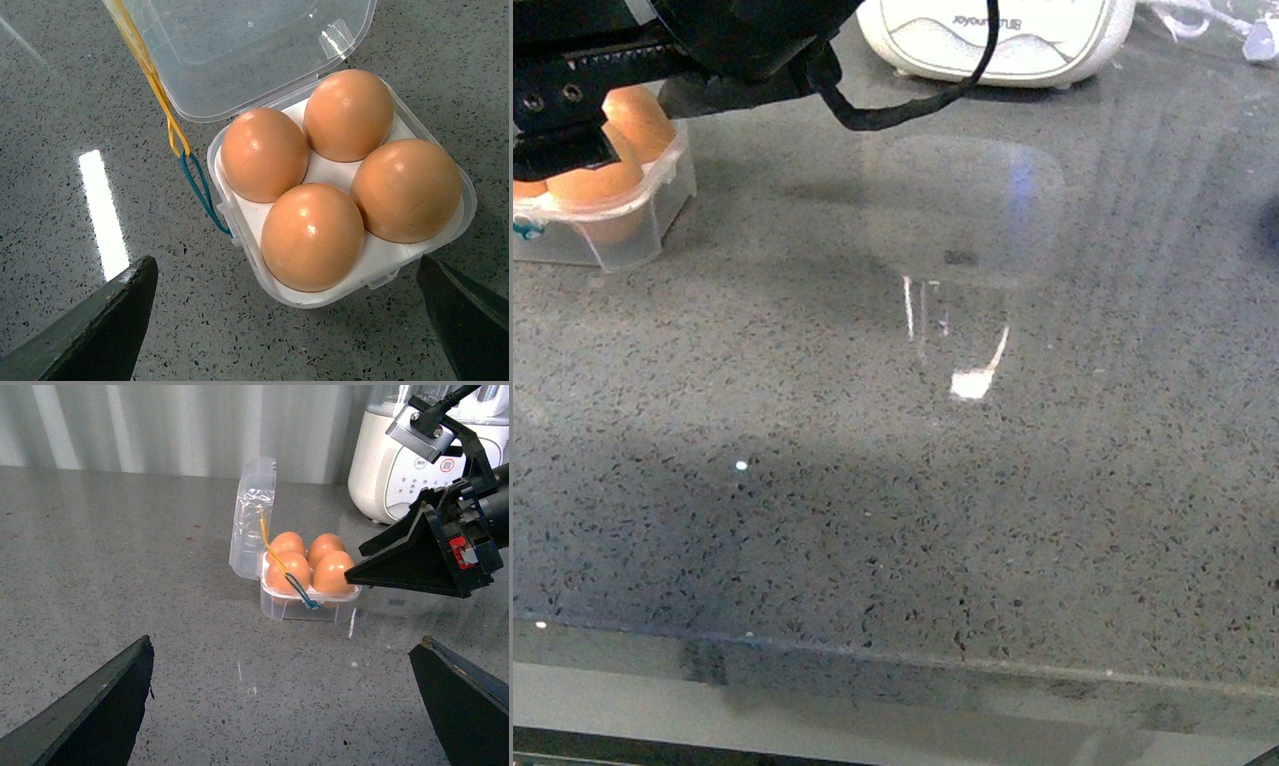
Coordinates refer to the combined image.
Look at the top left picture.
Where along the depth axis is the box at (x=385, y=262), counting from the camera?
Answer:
around 13.4 centimeters
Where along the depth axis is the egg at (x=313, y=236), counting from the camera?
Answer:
around 11.8 centimeters
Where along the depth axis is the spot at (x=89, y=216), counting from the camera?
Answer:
around 20.5 centimeters
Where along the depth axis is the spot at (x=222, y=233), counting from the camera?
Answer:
around 18.6 centimeters
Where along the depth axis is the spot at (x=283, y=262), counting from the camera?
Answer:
around 12.5 centimeters
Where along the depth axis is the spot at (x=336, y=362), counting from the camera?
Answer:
around 15.0 centimeters
